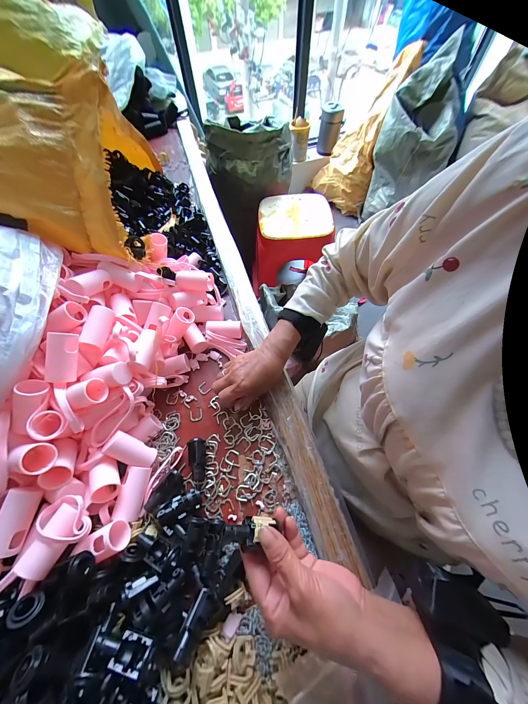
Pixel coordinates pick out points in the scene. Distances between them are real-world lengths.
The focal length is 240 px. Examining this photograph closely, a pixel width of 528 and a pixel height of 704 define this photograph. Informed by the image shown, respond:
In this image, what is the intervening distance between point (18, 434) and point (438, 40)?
76.07 inches

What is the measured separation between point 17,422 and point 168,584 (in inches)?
10.07

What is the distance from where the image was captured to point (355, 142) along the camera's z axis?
4.313ft

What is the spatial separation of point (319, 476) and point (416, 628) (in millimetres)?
150

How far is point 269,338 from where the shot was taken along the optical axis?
364 millimetres

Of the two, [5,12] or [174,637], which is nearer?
[174,637]

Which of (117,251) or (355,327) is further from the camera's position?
(355,327)

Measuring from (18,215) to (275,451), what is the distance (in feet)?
1.637

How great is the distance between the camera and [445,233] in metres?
0.203

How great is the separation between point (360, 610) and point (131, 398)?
12.58 inches

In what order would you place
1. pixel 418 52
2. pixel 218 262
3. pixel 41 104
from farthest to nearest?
pixel 418 52 > pixel 218 262 > pixel 41 104

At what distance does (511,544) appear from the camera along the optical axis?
0.157m

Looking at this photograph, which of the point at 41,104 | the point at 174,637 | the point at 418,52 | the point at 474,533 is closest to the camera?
the point at 474,533

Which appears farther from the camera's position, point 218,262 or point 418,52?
point 418,52

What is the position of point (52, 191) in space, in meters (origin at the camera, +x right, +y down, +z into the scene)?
(-0.304, -0.230, 0.348)

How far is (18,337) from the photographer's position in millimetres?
278

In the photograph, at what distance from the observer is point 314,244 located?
0.904 meters

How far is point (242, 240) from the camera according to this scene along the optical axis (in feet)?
4.105

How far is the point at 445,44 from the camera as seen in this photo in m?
1.002

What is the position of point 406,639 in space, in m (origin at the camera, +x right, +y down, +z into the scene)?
(0.107, 0.215, 0.181)

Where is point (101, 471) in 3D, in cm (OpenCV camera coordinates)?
(-20.1, 14.7, 29.9)

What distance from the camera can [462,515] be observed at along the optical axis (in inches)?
7.02

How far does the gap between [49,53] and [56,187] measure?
66.2 cm
